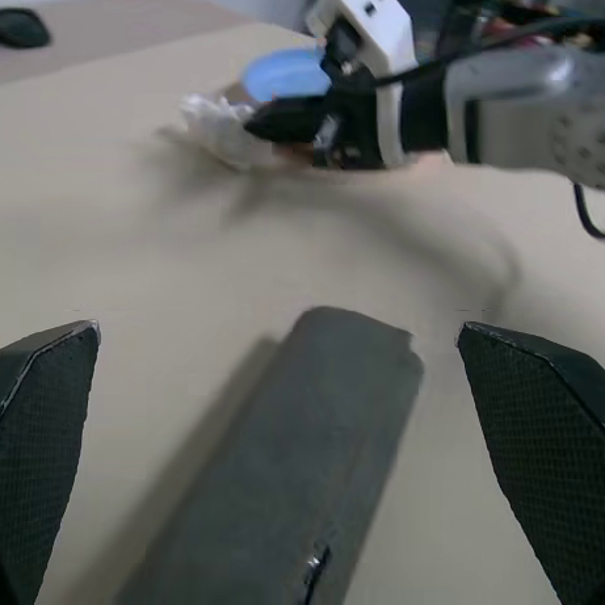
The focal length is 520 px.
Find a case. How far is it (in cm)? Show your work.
Location: (297, 449)
Endpoints: (220, 441), (365, 536)
Size in pixels = √((365 - 220)² + (536 - 441)²) = 173 px
Physical size ≈ 5.6 cm
Depth = focal length · physical size / size in pixels = 520 · 5.6 / 173 = 16.8 cm
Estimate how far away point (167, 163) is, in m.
0.381
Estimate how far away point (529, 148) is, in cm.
26.1
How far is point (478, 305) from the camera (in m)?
0.300
